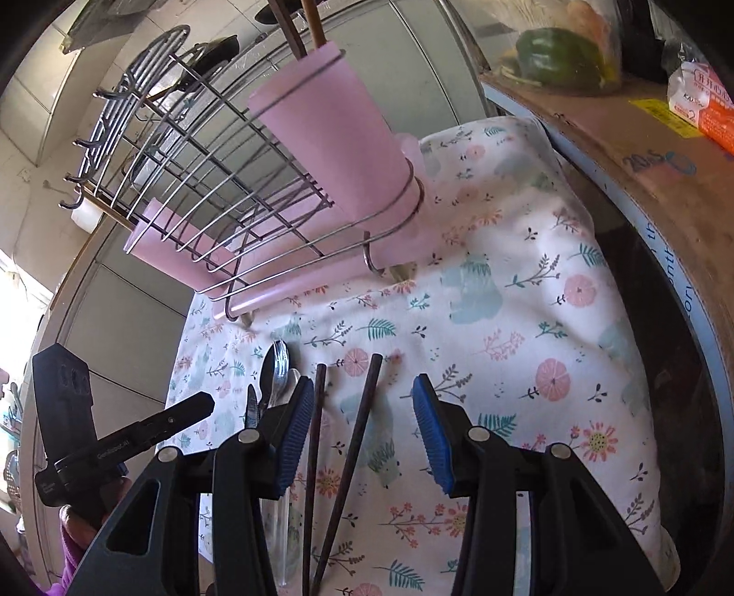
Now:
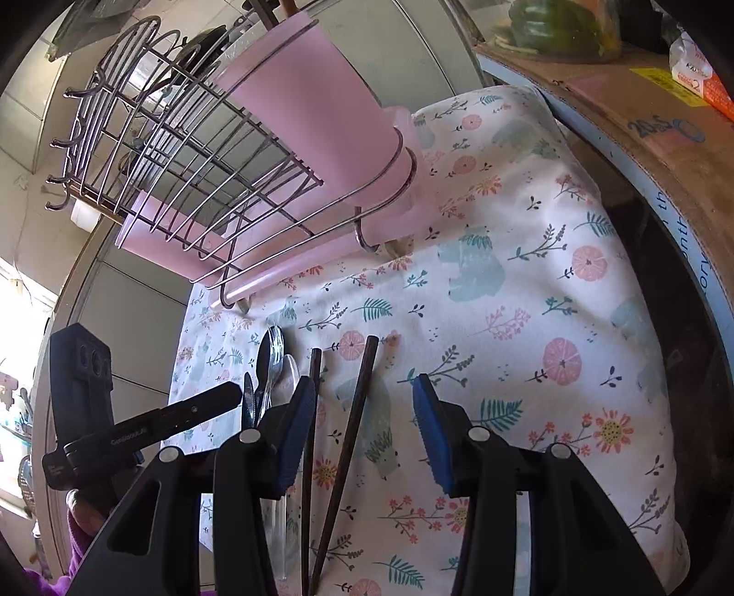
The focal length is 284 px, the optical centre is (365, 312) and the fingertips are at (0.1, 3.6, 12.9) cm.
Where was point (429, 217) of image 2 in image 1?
[433, 243]
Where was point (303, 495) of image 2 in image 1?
[306, 504]
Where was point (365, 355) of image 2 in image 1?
[370, 372]
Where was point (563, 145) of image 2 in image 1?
[561, 177]
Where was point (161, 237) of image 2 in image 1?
[172, 246]
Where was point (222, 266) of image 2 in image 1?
[230, 279]
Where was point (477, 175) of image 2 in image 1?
[479, 205]
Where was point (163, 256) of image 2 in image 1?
[170, 264]
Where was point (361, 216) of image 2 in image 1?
[370, 241]
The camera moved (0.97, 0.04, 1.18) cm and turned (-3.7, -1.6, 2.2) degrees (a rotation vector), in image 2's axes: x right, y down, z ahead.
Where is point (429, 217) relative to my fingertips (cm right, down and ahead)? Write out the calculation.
Same point in image 1: (433, 243)
Lens distortion: small
Corrected for the turn = (433, 243) rotated by (3.7, 1.6, -2.2) degrees = (440, 220)
Parallax in x = 440 - 429 = 11 px
Pixels from centre = 440 - 365 = 75 px
Depth = (focal length * move right - pixels from centre * move ahead) / parallax = (284 * 0.97 - 75 * 1.18) / 11 = (275.48 - 88.5) / 11 = 186.98 / 11 = 17.0 cm
Right of the camera ~ 4.0 cm
Down from the camera ~ -6.0 cm
From the fingertips = (right, down, depth) - fingertips = (4.0, -6.0, 17.0) - (0.1, 3.6, 12.9) = (3.9, -9.6, 4.1) cm
Between the fingers? no
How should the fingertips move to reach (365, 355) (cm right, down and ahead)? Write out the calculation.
Same point in image 1: (370, 372)
Lens distortion: small
Corrected for the turn = (370, 372) rotated by (3.7, 1.6, -2.2) degrees = (380, 353)
Parallax in x = 380 - 365 = 15 px
Pixels from centre = 380 - 365 = 15 px
Depth = (focal length * move right - pixels from centre * move ahead) / parallax = (284 * 0.97 - 15 * 1.18) / 15 = (275.48 - 17.7) / 15 = 257.78 / 15 = 17.2 cm
Right of the camera = (x - centre x) * depth / focal length = (365 - 365) * 17.2 / 284 = 0.0 cm
Down from the camera = (y - centre y) * depth / focal length = (355 - 312) * 17.2 / 284 = 2.6 cm
From the fingertips = (right, down, depth) - fingertips = (0.0, 2.6, 17.2) - (0.1, 3.6, 12.9) = (-0.1, -1.0, 4.3) cm
Between the fingers? no
